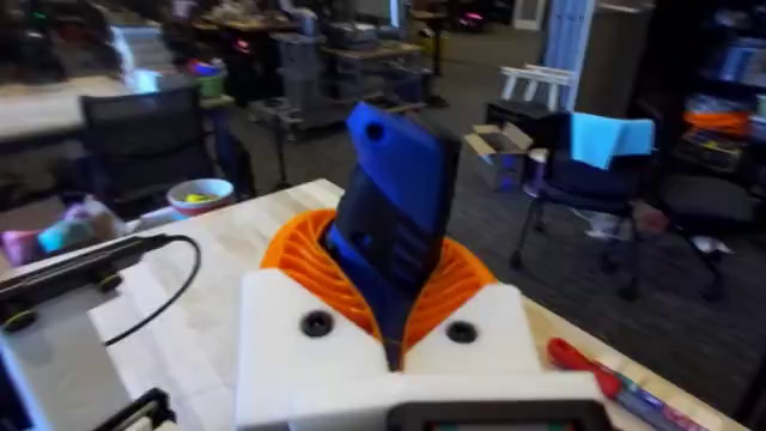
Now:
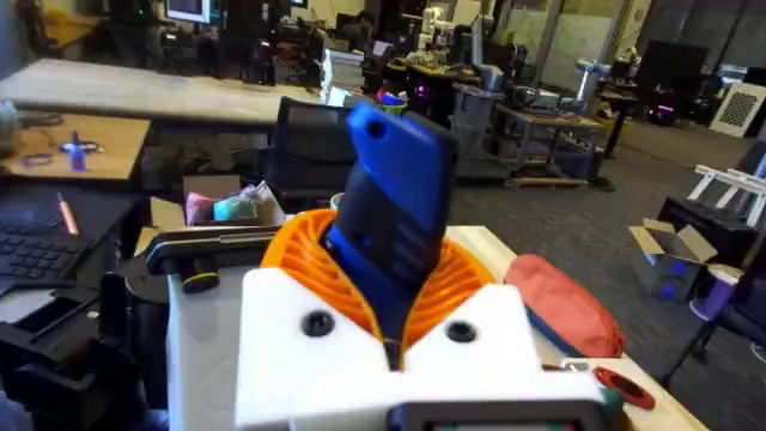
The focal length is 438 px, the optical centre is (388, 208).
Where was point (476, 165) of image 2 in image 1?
[322, 113]
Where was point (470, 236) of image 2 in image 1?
[314, 191]
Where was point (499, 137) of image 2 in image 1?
[335, 79]
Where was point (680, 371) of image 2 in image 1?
[526, 245]
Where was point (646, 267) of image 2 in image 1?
[486, 167]
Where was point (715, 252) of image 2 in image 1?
[531, 140]
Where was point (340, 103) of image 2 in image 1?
[152, 87]
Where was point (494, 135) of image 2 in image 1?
[330, 79]
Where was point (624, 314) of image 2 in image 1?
[475, 211]
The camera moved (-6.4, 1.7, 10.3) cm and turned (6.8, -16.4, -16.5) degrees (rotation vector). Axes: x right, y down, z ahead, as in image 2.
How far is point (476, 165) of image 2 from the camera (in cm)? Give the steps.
Same point in image 1: (322, 113)
Lens distortion: small
Corrected for the turn = (322, 113) rotated by (-6.8, 16.4, 16.5) degrees = (469, 169)
Shift in x = 469 − 476 = -7 px, too small to triangulate
Depth by eye ≈ 426.0 cm
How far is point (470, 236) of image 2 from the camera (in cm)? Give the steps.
Same point in image 1: (314, 191)
Lens distortion: small
Corrected for the turn = (314, 191) rotated by (-6.8, 16.4, 16.5) degrees = (439, 240)
Shift in x = 439 − 470 = -31 px
Pixels from centre = 439 − 388 = 51 px
Depth = (focal length × move right − pixels from centre × move ahead) / shift = (438 × (-6.4) − 51 × 10.3) / (-31) = (-2803.2 − 525.3) / (-31) = -3328.5 / (-31) = 107.4 cm
